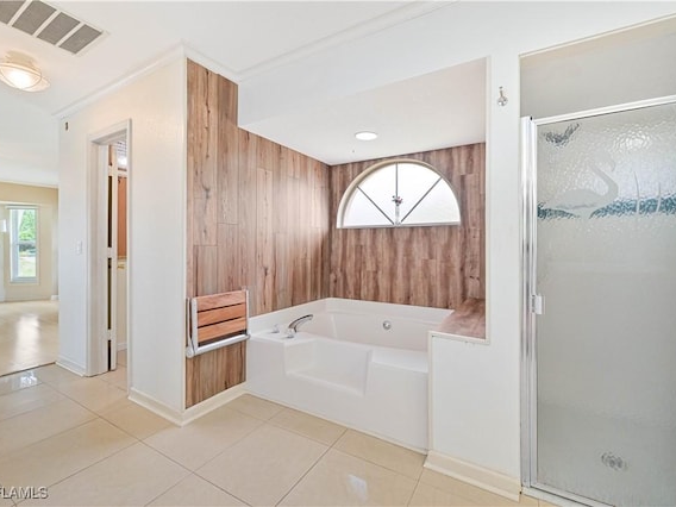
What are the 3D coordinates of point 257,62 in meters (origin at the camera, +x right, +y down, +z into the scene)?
(-0.57, -1.36, 2.23)

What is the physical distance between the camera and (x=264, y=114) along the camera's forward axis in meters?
2.32

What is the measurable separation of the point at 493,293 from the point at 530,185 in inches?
21.7

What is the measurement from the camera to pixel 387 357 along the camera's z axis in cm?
203

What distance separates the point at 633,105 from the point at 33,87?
372 centimetres

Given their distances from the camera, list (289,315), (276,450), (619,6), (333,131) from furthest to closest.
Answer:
(289,315) > (333,131) > (276,450) > (619,6)

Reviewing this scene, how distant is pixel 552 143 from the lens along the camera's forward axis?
4.78ft

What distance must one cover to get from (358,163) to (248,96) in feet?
4.66

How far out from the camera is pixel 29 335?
418 cm

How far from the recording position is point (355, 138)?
268 cm

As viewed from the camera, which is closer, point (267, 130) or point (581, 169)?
point (581, 169)

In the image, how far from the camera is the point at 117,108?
2.58 metres

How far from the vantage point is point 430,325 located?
2845 millimetres

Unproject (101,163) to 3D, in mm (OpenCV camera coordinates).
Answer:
(-2148, -817, 2889)

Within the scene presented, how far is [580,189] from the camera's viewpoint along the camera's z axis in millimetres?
1407

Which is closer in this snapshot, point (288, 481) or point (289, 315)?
point (288, 481)

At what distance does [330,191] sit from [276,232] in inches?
40.6

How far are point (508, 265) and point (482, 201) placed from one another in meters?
1.50

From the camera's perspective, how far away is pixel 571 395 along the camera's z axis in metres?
1.42

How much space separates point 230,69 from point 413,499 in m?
2.89

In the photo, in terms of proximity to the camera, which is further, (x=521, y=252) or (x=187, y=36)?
(x=187, y=36)

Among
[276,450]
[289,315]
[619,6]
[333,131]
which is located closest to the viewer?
[619,6]

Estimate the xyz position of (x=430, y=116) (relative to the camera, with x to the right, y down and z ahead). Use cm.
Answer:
(66, -98, 219)
